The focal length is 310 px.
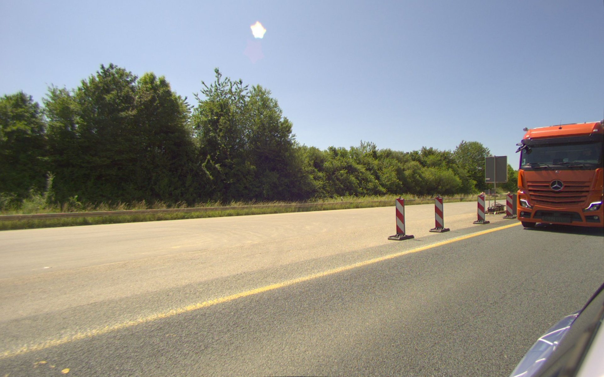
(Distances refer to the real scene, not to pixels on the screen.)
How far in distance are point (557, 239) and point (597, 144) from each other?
4516 millimetres

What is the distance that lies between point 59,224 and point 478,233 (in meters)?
21.4

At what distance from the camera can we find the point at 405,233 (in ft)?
34.0

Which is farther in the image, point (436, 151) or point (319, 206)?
point (436, 151)

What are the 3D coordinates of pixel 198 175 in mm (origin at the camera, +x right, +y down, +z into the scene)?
(-9733, -895, 30391)

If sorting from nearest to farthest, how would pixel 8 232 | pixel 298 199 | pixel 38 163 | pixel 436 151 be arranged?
pixel 8 232 < pixel 38 163 < pixel 298 199 < pixel 436 151

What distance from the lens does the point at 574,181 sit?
34.4 ft

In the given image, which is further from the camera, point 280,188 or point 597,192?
point 280,188

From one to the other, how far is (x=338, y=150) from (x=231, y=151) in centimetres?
1861

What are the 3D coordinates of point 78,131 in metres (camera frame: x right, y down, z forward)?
(-16.81, -3.93, 23.97)

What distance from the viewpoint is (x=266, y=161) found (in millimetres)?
37116

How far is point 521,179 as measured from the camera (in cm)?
1165

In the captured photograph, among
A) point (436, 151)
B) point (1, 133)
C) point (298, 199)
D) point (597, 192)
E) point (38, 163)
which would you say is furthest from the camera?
point (436, 151)

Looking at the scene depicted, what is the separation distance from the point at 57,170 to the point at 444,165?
198ft

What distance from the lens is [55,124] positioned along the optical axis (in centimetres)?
2333

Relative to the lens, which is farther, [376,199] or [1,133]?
[376,199]

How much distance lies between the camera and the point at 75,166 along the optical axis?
25205 mm

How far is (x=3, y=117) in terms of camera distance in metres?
23.8

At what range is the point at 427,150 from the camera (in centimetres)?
6737

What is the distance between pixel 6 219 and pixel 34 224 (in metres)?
1.21

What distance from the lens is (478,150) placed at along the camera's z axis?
3078 inches

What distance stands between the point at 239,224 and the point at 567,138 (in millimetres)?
14008

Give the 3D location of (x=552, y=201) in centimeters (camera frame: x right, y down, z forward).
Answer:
(890, 57, 1093)
